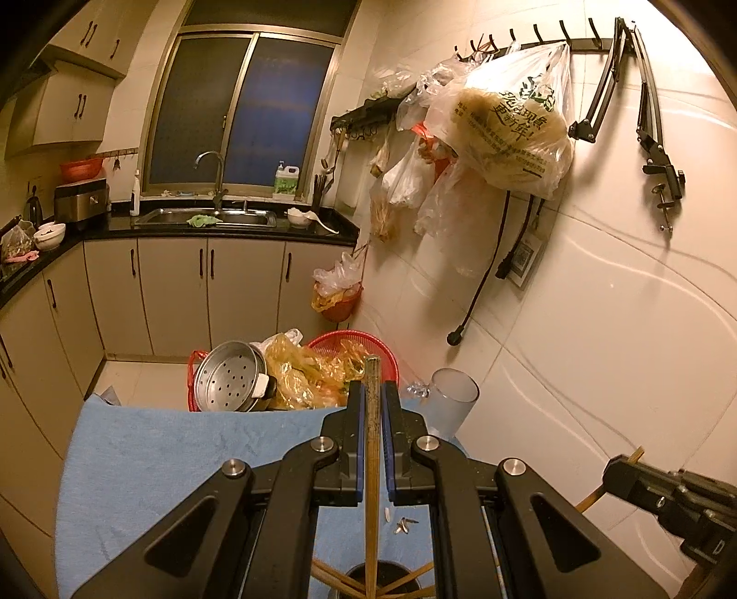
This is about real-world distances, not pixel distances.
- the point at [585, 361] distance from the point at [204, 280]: 1401 mm
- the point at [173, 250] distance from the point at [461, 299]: 1186 mm
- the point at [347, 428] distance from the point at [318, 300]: 1134 mm
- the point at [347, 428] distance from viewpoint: 88 mm
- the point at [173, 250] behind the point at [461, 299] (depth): 355 mm
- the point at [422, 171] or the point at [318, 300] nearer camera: the point at [422, 171]
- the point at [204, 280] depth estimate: 1159 mm
